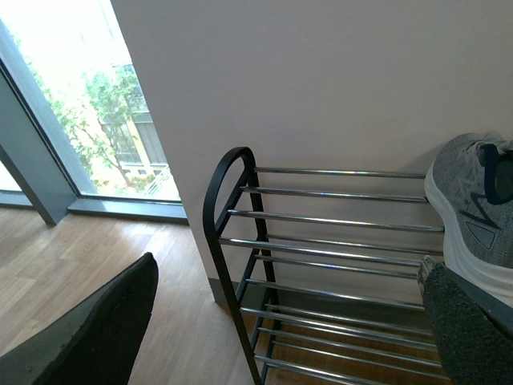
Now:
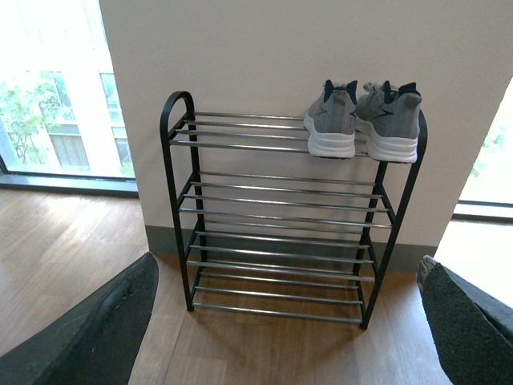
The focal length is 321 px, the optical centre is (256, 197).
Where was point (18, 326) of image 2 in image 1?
hidden
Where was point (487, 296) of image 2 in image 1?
on the gripper
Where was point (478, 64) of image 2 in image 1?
out of view
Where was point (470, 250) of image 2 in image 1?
out of view
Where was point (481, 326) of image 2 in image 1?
on the gripper
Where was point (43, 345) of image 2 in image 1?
on the gripper
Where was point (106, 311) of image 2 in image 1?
on the gripper
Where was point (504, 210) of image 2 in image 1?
out of view
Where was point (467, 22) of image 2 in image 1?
out of view
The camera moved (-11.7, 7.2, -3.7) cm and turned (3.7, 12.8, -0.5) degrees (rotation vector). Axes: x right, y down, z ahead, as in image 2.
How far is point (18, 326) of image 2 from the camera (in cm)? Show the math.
Same point in image 1: hidden, so can't triangulate
Estimated depth ~ 85.3 cm
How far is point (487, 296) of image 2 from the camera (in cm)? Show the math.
Same point in image 1: it moves with the camera, so can't triangulate
Estimated depth ~ 8.0 cm
